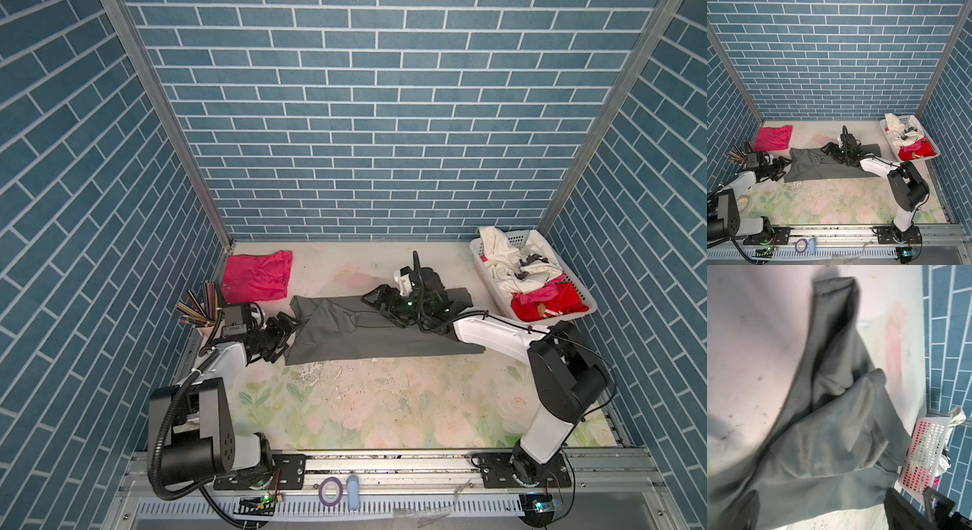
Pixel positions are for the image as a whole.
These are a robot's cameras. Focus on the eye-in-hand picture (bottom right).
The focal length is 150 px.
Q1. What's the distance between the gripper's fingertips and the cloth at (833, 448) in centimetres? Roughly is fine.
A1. 8 centimeters.

